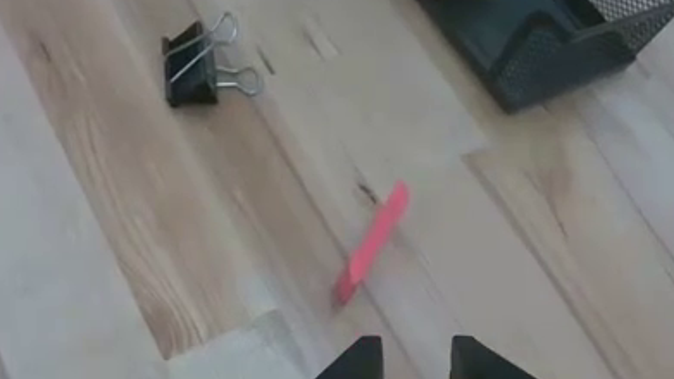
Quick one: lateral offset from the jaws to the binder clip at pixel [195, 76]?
Left by 7.9 cm.
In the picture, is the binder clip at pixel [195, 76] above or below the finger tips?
Above.
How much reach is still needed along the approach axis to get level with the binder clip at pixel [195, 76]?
14.3 cm.
